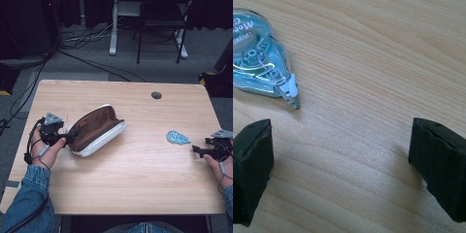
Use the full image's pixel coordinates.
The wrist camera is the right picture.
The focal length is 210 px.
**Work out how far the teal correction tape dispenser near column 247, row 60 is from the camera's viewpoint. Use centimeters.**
12.2 centimetres.

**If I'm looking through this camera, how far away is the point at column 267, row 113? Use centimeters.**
11.5 centimetres.

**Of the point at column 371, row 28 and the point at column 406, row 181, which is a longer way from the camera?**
The point at column 371, row 28.

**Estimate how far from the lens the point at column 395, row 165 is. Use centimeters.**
10.9 centimetres.

